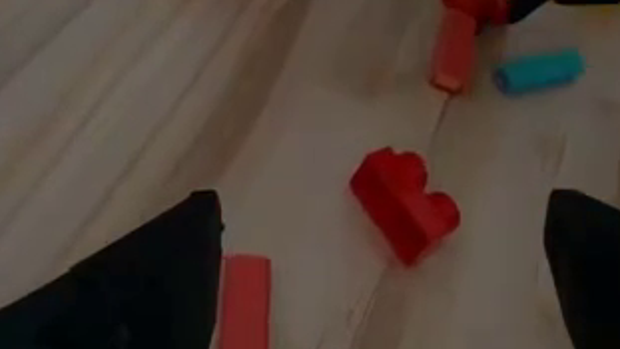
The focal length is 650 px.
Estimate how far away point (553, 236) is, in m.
0.105
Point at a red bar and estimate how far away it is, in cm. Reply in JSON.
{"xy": [242, 328], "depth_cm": 32.5}
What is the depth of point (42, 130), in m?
0.380
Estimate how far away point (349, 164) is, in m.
0.416
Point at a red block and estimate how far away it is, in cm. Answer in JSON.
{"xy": [405, 202], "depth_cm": 36.9}
